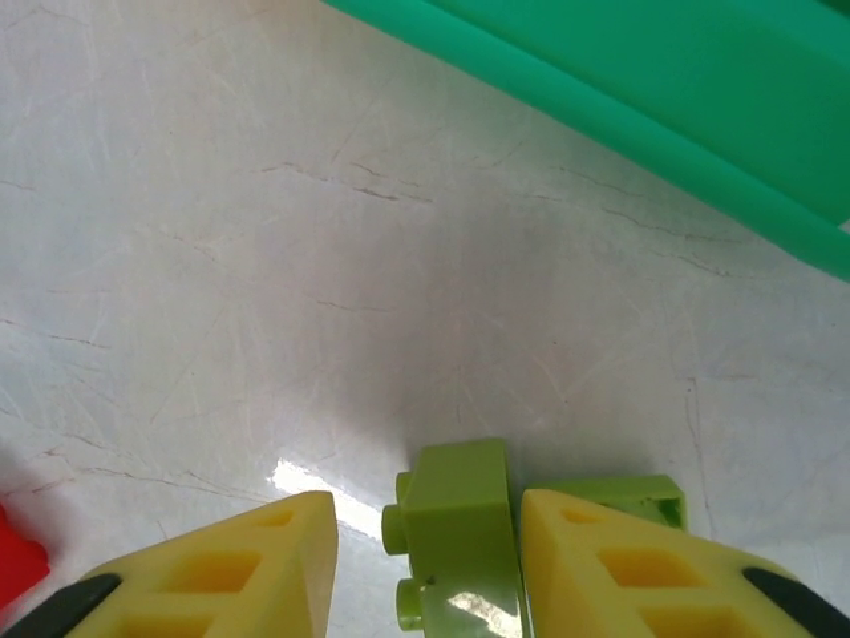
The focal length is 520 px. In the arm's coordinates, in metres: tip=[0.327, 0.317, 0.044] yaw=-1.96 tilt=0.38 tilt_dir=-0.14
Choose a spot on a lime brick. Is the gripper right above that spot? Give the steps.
Lime brick: pixel (458, 532)
Where the gripper would land: (428, 510)
Offset right in the image ≈ 0.006 m
Offset up in the image ≈ -0.003 m
Image right, in the arm's axes = (cos(yaw), sin(yaw)) = (cos(-1.96), sin(-1.96)) = (-0.379, -0.925)
Image up, in the arm's axes = (-sin(yaw), cos(yaw)) = (0.925, -0.379)
Move = offset right × image right + offset up × image up = 0.006 × (-0.379, -0.925) + (-0.003) × (0.925, -0.379) = (-0.005, -0.004) m
New position = tip + move = (0.327, 0.317) + (-0.005, -0.004) = (0.322, 0.313) m
Length of the move = √((-0.005)² + (-0.004)²) = 0.006 m
Lined up (within 0.02 m)? 0.006 < 0.02, so yes
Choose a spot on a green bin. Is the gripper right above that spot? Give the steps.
Green bin: pixel (638, 120)
Where the gripper would land: (428, 510)
Offset right in the image ≈ 0.033 m
Offset up in the image ≈ 0.067 m
Image right, in the arm's axes = (cos(yaw), sin(yaw)) = (cos(-1.96), sin(-1.96)) = (-0.379, -0.925)
Image up, in the arm's axes = (-sin(yaw), cos(yaw)) = (0.925, -0.379)
Move = offset right × image right + offset up × image up = 0.033 × (-0.379, -0.925) + 0.067 × (0.925, -0.379) = (0.049, -0.056) m
New position = tip + move = (0.327, 0.317) + (0.049, -0.056) = (0.376, 0.261) m
Length of the move = √(0.049² + (-0.056)²) = 0.074 m
Lined up (within 0.02 m)? 0.074 ≥ 0.02, so no
